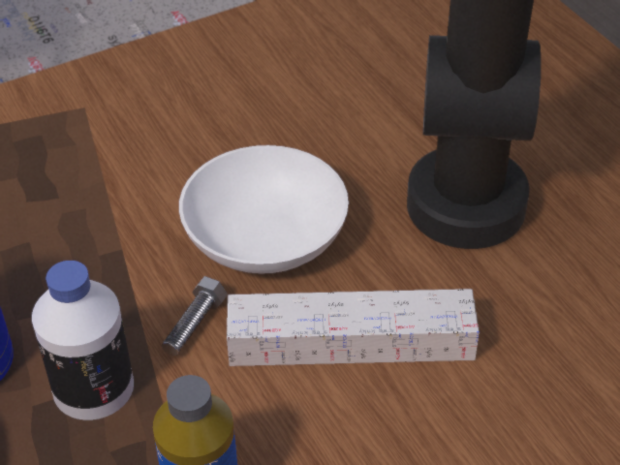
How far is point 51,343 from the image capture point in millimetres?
857

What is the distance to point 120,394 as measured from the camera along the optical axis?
91.9 cm

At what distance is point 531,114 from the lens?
37.13 inches

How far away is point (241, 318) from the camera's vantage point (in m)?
0.944

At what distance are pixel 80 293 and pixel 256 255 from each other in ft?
0.742

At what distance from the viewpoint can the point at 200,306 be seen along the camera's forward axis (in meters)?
0.977

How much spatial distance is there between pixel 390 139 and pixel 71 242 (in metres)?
0.325

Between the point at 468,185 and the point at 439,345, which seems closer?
the point at 439,345

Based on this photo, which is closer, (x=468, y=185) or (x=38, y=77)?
(x=468, y=185)

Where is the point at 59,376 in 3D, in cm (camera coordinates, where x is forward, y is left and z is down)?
(88.6, 18.9, 10.9)

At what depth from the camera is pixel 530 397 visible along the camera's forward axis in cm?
93.2

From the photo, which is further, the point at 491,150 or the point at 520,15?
the point at 491,150

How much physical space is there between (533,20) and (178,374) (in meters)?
0.594

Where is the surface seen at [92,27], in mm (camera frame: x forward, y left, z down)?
(2565, 475, -448)

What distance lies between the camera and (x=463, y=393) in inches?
36.82

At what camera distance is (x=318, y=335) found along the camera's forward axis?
0.931 metres

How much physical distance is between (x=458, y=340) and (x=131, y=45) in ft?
1.744
